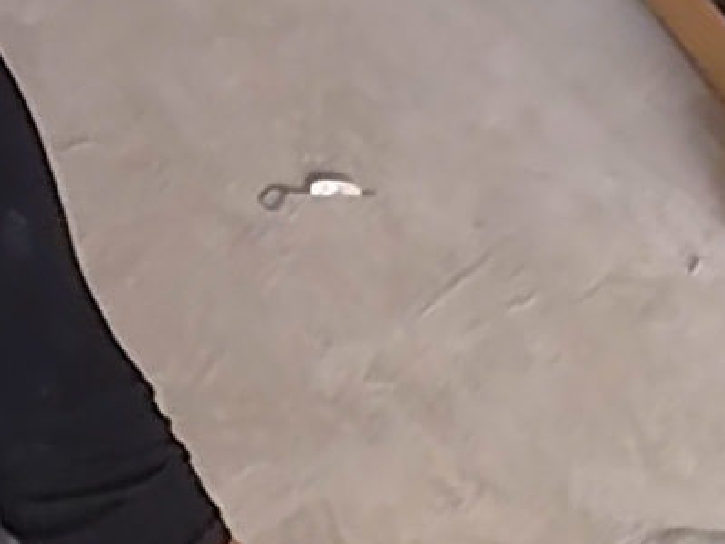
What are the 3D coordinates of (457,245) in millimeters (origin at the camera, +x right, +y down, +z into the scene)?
(107, -31, 1548)

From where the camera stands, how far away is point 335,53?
5.242ft

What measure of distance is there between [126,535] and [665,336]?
3.677ft

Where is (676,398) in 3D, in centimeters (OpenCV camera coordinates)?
(34.2, 13.7, 152.5)

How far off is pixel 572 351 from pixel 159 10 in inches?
25.06

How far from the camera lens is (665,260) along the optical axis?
1578mm

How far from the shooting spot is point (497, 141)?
5.216 ft

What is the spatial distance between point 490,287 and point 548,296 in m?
0.07

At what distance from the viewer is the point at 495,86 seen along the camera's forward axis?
5.291 feet

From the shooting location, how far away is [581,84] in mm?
1618

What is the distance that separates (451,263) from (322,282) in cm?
14.7

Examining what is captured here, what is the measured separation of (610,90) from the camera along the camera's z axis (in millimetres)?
1616

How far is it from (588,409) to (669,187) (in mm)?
286

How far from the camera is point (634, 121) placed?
5.291 feet

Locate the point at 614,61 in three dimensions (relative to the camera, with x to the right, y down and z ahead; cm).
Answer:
(29.8, -25.1, 162.0)

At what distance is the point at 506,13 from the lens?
5.444ft

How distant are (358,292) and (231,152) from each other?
21.9 centimetres

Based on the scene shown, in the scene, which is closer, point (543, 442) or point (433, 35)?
point (543, 442)

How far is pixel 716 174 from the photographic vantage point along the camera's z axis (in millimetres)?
1604
